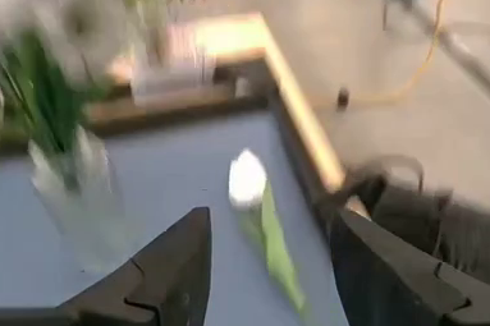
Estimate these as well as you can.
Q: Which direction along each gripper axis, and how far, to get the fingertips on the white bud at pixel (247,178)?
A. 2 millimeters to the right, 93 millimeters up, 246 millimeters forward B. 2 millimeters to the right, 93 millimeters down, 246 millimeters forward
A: B
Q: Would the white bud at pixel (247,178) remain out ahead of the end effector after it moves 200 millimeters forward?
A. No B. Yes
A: B
